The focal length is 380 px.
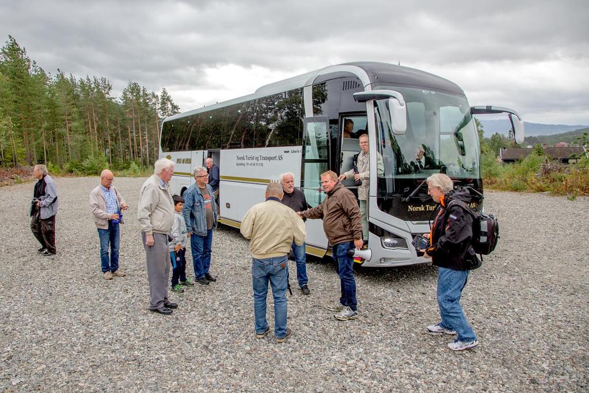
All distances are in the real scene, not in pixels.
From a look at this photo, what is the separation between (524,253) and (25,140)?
51767mm

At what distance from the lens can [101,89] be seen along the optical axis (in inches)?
2109

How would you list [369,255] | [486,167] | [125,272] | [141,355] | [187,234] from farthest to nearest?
[486,167]
[125,272]
[187,234]
[369,255]
[141,355]

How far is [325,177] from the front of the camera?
507 centimetres

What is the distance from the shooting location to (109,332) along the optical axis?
470 cm

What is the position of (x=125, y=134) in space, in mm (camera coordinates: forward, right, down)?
(57125, -25324, -9260)

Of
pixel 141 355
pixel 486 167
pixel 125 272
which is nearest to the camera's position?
pixel 141 355

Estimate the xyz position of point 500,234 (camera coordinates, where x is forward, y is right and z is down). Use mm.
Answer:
(10547, 5693, 1058)

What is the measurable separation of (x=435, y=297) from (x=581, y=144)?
2180 centimetres

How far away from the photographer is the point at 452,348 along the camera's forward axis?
13.7 ft

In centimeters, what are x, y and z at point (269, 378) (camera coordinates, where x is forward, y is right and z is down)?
(371, -24, 177)

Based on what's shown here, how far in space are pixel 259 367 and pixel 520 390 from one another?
2.45 m

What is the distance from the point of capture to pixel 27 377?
12.2 feet

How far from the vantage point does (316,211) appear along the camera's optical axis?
5.53 m

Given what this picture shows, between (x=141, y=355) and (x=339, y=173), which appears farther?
(x=339, y=173)

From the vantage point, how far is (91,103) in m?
51.7

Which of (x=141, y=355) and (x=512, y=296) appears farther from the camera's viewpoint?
(x=512, y=296)

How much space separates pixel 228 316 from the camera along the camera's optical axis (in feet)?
16.9

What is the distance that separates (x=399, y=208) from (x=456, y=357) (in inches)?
95.2

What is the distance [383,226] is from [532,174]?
17029 mm

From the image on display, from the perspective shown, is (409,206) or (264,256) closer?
(264,256)

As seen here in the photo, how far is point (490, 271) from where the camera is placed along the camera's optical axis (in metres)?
7.37

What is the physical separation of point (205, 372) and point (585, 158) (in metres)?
20.9
